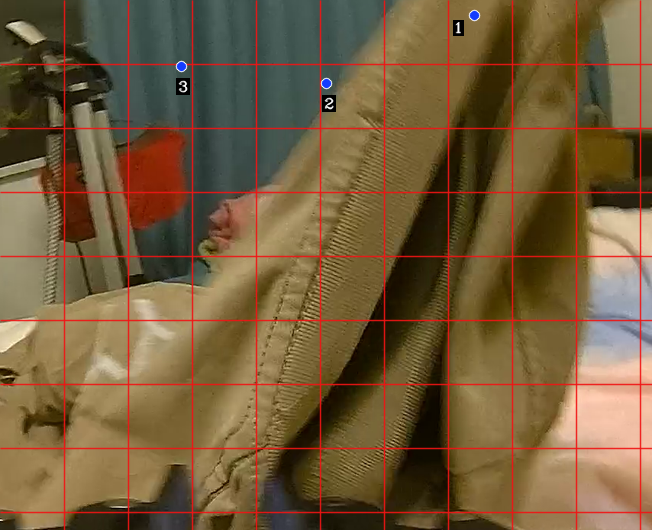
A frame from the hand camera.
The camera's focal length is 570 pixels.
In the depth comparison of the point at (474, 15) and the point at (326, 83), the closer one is the point at (474, 15).
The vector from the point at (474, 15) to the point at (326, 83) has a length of 1.56 m.
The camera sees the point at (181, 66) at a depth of 1.49 m.
